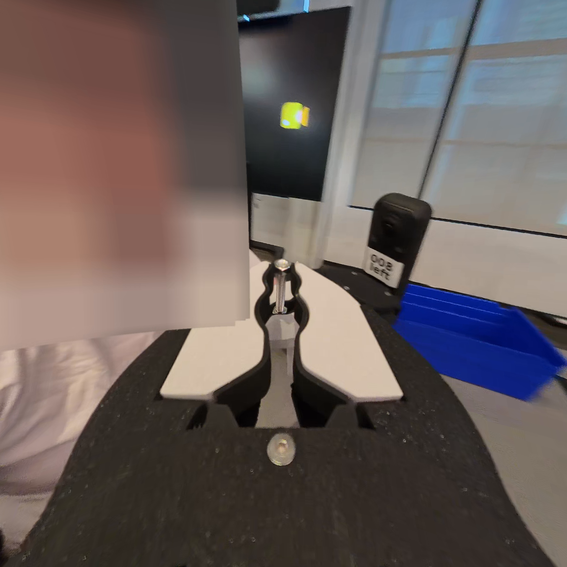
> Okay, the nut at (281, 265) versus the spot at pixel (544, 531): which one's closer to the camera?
The nut at (281, 265) is nearer the lens.
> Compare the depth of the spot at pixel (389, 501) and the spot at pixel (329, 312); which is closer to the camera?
The spot at pixel (389, 501) is nearer.
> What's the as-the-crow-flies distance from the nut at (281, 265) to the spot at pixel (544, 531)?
43.6 centimetres
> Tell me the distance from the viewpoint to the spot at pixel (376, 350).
7.5 centimetres or so.
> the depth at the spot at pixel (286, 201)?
That's 308.2 centimetres.
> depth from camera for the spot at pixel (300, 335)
It's 8.1 centimetres away.
